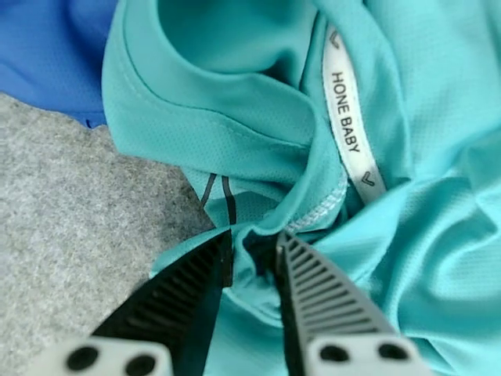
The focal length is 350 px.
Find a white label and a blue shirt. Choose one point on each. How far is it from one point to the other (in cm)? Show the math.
White label: at (348, 117), depth ≈ 12.4 cm
Blue shirt: at (48, 54), depth ≈ 12.1 cm
Difference in the image plane ≈ 10.5 cm
Depth difference = 12.4 - 12.1 = 0.3 cm
Total distance = √(difference in the image plane² + depth difference²) = √(10.5² + 0.3²) = 10.5 cm
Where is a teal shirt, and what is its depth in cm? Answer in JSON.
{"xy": [391, 251], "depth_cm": 13.6}
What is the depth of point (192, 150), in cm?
12.7
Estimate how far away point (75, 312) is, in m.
0.170
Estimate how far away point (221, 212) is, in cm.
14.1
